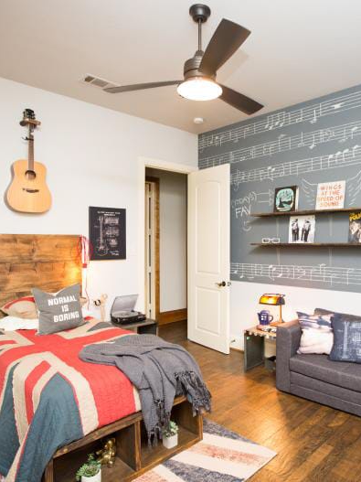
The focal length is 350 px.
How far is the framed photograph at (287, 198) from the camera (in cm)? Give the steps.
Endpoints: (286, 186), (286, 212)
True span: about 28.7 cm
Span in the image = 212 - 186 = 26 px
Distance from the camera = focal length * true span / span in the image = 350 * 28.7 / 26 = 386.3 cm
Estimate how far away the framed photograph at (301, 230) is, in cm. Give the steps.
Endpoints: (301, 215), (301, 243)
True span: about 29.9 cm
Span in the image = 243 - 215 = 28 px
Distance from the camera = focal length * true span / span in the image = 350 * 29.9 / 28 = 373.8 cm
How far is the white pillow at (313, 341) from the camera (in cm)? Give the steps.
Endpoints: (300, 341), (333, 341)
True span: about 29.7 cm
Span in the image = 333 - 300 = 33 px
Distance from the camera = focal length * true span / span in the image = 350 * 29.7 / 33 = 315.0 cm
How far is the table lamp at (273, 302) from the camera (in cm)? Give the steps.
Endpoints: (279, 293), (279, 323)
True span: about 31.5 cm
Span in the image = 323 - 293 = 30 px
Distance from the camera = focal length * true span / span in the image = 350 * 31.5 / 30 = 367.5 cm
